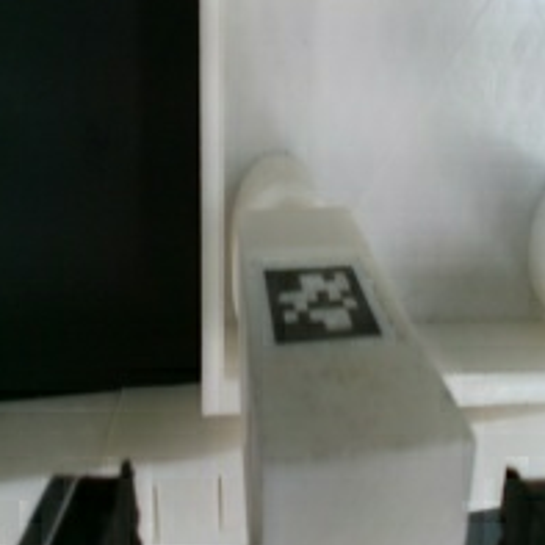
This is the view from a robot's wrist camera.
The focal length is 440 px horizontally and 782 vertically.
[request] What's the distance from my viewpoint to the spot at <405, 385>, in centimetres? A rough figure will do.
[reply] Around 7 centimetres
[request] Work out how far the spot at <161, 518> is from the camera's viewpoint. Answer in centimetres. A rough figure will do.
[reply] Around 14 centimetres
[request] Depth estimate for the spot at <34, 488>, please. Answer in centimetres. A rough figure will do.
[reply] Around 14 centimetres
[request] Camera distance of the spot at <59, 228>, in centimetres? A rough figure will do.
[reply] Around 15 centimetres
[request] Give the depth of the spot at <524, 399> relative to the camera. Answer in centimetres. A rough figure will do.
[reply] Around 15 centimetres
